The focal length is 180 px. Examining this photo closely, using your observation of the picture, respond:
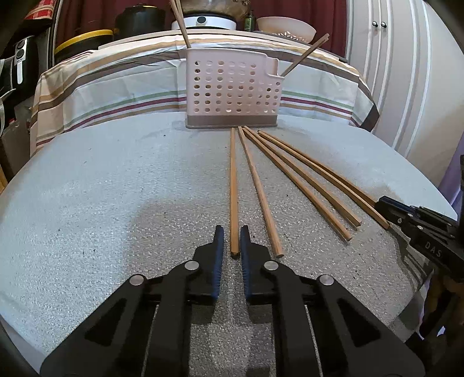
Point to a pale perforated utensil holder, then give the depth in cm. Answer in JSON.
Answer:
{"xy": [232, 86], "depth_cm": 27.7}

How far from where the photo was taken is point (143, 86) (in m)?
0.405

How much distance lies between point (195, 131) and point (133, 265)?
24.3cm

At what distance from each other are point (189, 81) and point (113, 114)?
1.144 ft

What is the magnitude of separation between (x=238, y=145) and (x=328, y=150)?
0.533ft

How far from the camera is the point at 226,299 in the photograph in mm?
94

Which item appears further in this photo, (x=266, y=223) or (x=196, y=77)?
(x=196, y=77)

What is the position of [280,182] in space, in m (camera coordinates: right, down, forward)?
(0.053, -0.006, 0.192)

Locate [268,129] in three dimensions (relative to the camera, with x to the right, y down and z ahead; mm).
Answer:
(70, -111, 328)

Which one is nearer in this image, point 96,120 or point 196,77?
point 196,77

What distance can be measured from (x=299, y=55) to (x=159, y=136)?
0.477m

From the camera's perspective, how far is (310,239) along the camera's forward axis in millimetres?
133

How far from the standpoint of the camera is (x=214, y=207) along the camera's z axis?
155mm

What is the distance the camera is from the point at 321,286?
0.182 feet

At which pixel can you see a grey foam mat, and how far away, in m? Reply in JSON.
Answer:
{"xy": [115, 203], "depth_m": 0.147}

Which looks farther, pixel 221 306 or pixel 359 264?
pixel 359 264

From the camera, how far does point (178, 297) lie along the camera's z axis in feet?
0.170

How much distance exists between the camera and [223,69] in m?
0.251

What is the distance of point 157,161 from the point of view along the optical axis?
210mm
